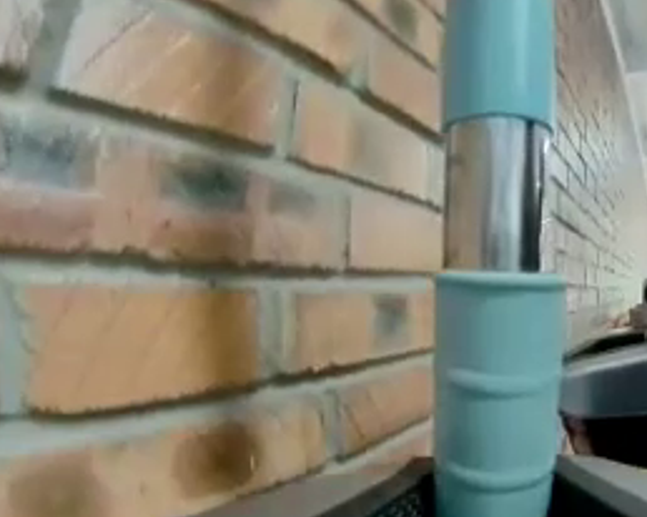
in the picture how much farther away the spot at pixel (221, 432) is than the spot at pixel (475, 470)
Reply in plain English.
Something like 0.125 meters.

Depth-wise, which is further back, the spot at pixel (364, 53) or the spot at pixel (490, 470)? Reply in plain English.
That's the spot at pixel (364, 53).

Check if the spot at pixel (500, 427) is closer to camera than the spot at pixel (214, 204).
Yes.

